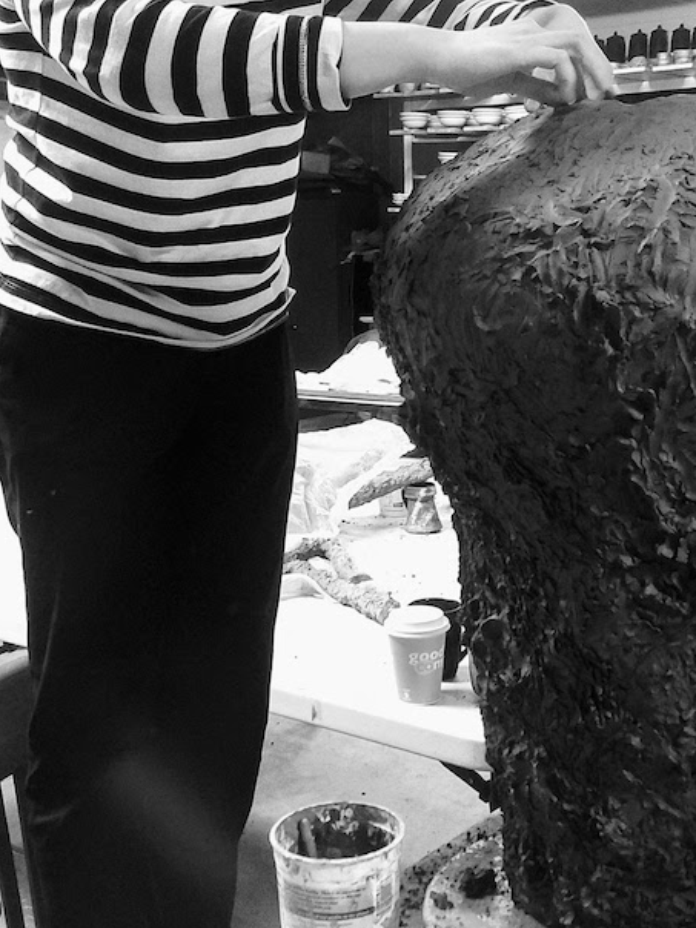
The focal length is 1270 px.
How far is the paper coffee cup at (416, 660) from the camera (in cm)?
155.1
